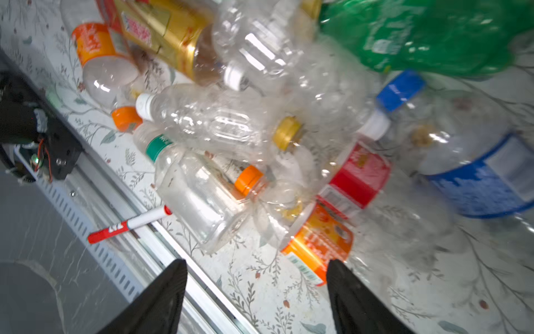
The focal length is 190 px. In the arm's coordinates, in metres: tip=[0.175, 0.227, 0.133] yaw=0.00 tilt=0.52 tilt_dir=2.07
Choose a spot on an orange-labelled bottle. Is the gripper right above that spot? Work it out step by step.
Orange-labelled bottle: pixel (317, 240)
Where the gripper would land: (284, 208)
Gap right in the image ≈ 0.033 m
Gap up in the image ≈ -0.009 m
Image right, in the arm's axes = (cos(yaw), sin(yaw)) = (cos(0.00), sin(0.00)) = (1.000, 0.000)
Image up, in the arm's axes = (-sin(yaw), cos(yaw)) = (0.000, 1.000)
Move = gap right × image right + gap up × image up = 0.033 × (1.000, 0.000) + (-0.009) × (0.000, 1.000) = (0.033, -0.009) m
New position = tip + move = (0.175, 0.227) + (0.033, -0.009) = (0.208, 0.218) m
Distance to move = √(0.033² + (-0.009)²) = 0.034 m
Lined up (within 0.02 m)? 0.034 ≥ 0.02, so no
